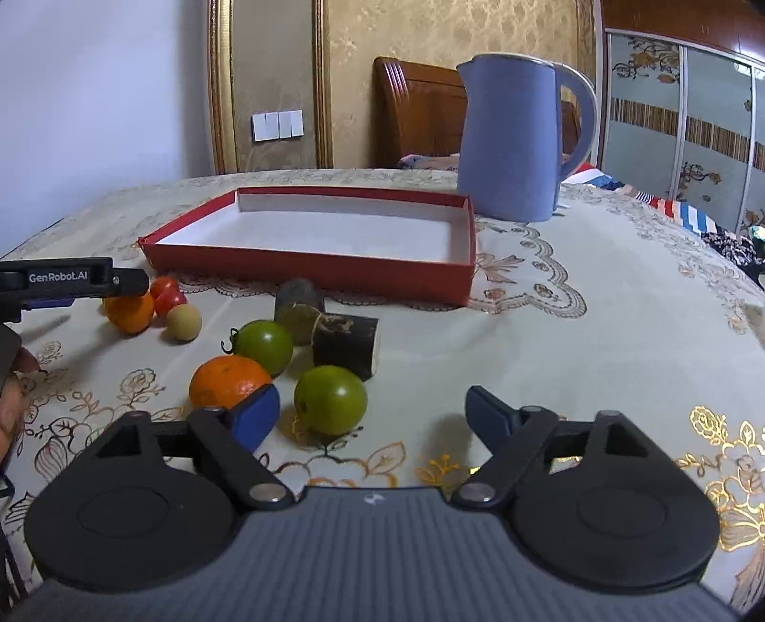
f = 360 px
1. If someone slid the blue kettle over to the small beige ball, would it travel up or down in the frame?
Down.
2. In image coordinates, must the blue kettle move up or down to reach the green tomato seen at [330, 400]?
Down.
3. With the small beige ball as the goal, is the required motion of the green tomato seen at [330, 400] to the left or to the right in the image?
Left.
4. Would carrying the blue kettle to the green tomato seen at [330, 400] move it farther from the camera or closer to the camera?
Closer.
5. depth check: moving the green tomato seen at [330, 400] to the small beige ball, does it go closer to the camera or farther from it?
Farther.
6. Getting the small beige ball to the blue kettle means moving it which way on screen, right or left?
Right.
